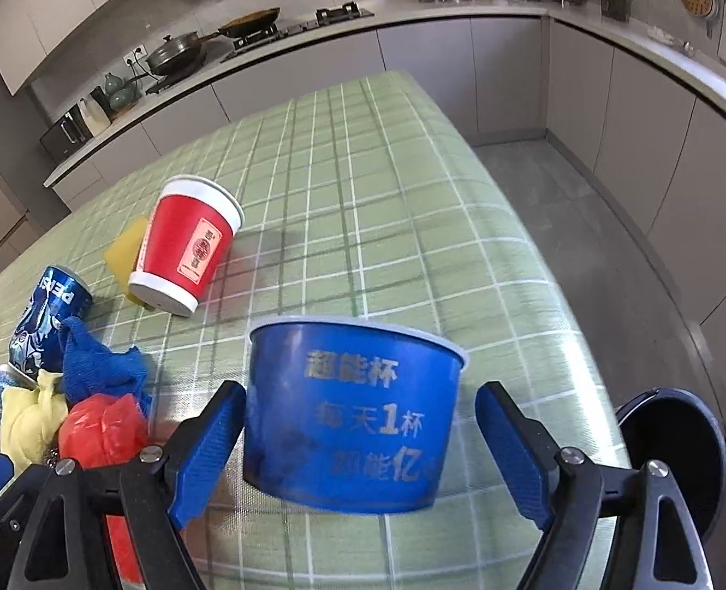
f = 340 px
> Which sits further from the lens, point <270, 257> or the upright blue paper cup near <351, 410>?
point <270, 257>
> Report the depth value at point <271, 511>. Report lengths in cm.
13.1
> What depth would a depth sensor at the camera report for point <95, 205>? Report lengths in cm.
41.5
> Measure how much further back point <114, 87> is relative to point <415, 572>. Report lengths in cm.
122.4
